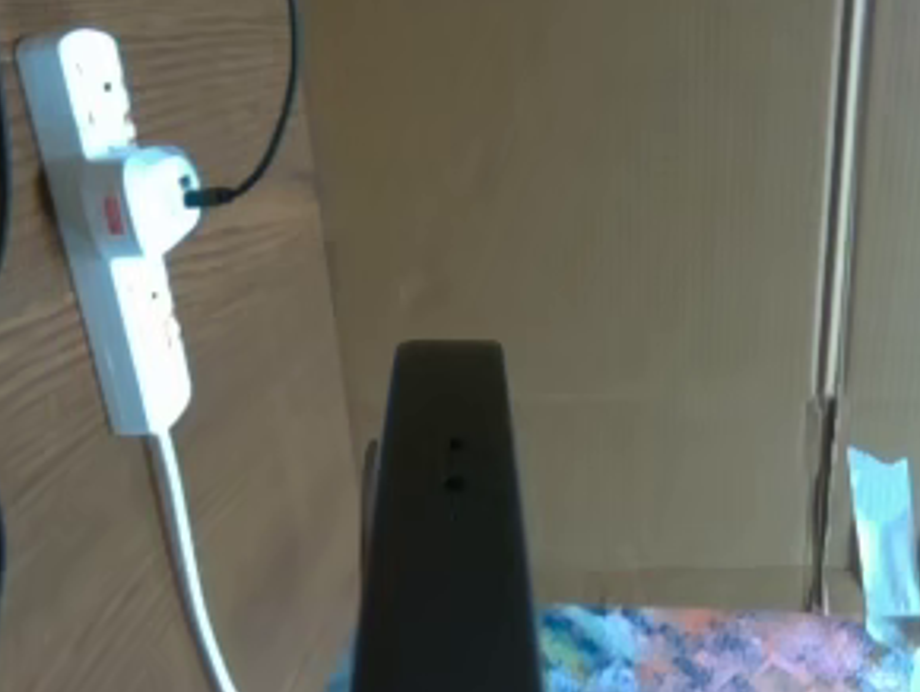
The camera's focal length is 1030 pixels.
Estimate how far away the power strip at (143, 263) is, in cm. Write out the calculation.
Actual span ≈ 20.4 cm
Edge pixels: (83, 29), (181, 410)
Span in pixels = √((181 - 83)² + (410 - 29)²) = 393 px
Distance from the camera = focal length × actual span / span in pixels = 1030 × 20.4 / 393 = 53.5 cm
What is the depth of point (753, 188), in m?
0.85
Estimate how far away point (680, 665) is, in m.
1.06
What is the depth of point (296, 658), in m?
0.86
